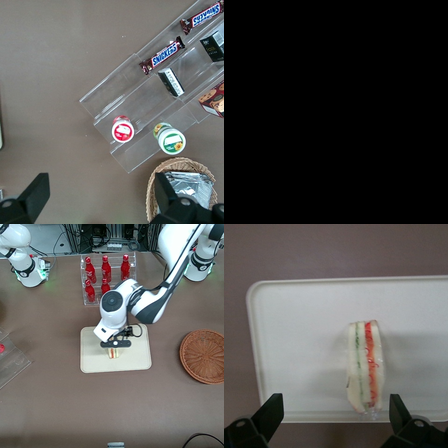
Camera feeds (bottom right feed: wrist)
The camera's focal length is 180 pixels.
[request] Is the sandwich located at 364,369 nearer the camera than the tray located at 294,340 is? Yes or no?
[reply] yes
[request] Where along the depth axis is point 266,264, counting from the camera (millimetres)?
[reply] 316 millimetres
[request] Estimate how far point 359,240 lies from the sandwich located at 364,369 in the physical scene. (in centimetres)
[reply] 20.5 centimetres
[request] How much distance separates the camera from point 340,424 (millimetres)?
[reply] 357 millimetres
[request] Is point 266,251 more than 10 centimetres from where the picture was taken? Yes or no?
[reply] yes
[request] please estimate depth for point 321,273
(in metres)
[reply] 0.308 metres
